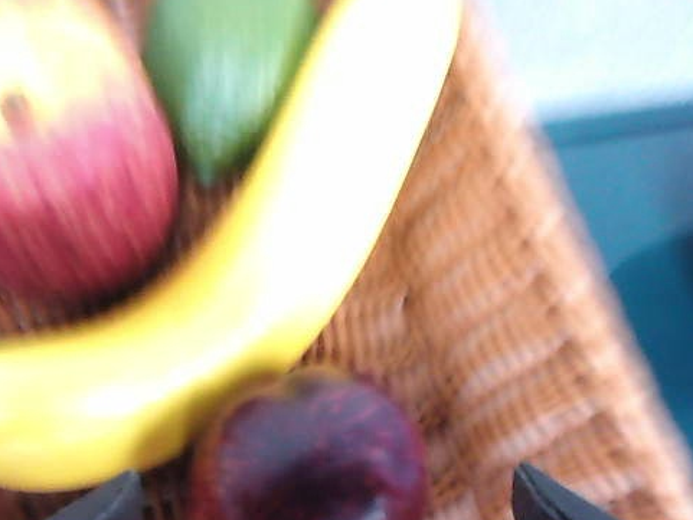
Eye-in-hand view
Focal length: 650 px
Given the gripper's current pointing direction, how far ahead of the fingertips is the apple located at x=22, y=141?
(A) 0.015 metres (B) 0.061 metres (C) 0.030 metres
(B) 0.061 metres

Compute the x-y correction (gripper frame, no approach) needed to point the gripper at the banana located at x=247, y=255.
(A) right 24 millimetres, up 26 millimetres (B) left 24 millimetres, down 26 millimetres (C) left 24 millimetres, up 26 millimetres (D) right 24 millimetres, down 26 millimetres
(C) left 24 millimetres, up 26 millimetres

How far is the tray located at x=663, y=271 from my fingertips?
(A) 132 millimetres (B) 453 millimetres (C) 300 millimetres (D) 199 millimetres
(D) 199 millimetres

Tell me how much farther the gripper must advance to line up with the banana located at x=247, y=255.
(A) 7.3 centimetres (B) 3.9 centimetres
(A) 7.3 centimetres

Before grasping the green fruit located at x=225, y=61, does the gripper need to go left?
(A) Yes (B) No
(A) Yes

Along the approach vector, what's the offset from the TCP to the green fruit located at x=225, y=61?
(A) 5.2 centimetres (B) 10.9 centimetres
(B) 10.9 centimetres

